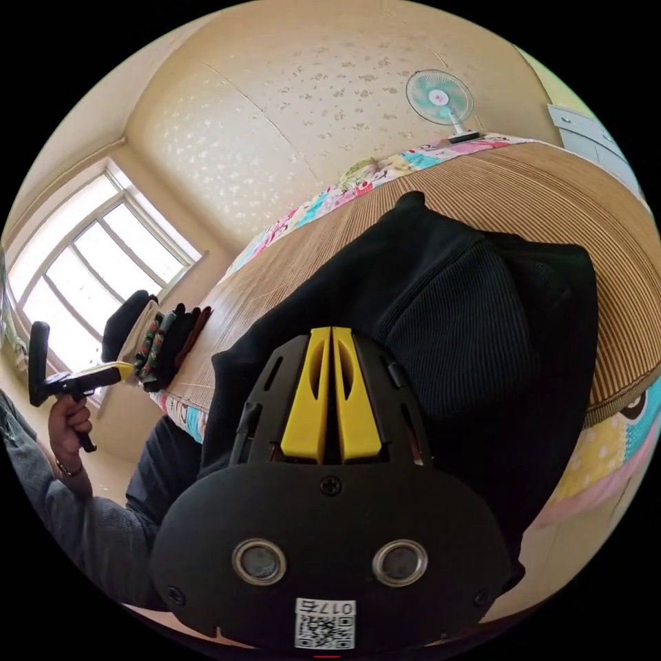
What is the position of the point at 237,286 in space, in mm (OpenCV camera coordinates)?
(-423, -237, 808)

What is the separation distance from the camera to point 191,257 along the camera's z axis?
1.868m

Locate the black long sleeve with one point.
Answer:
(454, 323)

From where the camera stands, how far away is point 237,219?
1.752 meters

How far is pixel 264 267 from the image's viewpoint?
29.06 inches

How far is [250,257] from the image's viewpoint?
47.25 inches

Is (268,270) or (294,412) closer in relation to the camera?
(294,412)

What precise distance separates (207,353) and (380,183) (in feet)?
3.040

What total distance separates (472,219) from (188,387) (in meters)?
0.729

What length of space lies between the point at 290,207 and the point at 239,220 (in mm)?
648

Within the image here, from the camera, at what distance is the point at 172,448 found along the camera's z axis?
0.405 m

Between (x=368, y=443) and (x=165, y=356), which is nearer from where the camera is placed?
(x=368, y=443)

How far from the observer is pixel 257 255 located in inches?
40.33

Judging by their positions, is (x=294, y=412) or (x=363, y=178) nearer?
(x=294, y=412)

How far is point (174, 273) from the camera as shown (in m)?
1.777

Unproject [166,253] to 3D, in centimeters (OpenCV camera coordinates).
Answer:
(-198.1, -103.5, 170.8)

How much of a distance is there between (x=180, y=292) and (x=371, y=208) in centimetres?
197.7

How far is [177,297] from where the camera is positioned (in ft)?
5.109
